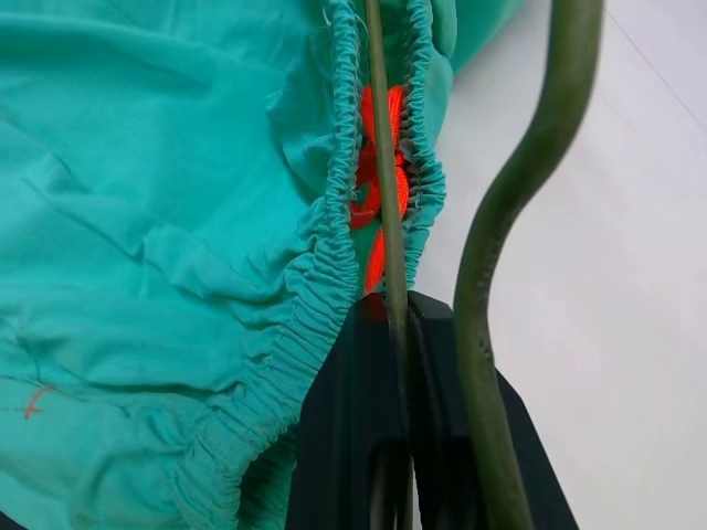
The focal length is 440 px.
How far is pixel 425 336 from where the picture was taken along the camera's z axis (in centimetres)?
7.2

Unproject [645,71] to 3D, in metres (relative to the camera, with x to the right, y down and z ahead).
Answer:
(0.188, -0.123, 0.273)

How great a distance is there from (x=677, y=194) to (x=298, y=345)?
25.1 cm

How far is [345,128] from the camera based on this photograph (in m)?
0.10

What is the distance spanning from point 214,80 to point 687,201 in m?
0.26

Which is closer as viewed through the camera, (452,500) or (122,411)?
(452,500)

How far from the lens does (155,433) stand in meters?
0.10

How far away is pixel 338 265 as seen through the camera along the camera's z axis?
3.95 inches

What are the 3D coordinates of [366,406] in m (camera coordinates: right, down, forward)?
(0.003, 0.020, 0.061)

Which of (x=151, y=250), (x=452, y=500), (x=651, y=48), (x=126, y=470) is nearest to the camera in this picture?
(x=452, y=500)

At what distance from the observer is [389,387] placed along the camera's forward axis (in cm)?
6.4

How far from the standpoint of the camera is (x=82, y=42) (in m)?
0.17

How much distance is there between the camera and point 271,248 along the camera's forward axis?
12.7 cm

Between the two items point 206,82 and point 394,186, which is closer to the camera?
point 394,186

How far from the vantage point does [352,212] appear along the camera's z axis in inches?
4.12

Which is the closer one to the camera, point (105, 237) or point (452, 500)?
point (452, 500)

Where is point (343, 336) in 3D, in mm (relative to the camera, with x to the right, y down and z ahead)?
(-1, 12, 74)

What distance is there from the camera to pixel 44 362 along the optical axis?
0.369 ft

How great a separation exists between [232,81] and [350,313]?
0.407 feet

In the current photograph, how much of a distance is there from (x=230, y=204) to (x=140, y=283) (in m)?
0.04

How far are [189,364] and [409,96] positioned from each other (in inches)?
3.40

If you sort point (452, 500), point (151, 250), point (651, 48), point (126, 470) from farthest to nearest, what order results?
point (651, 48) → point (151, 250) → point (126, 470) → point (452, 500)
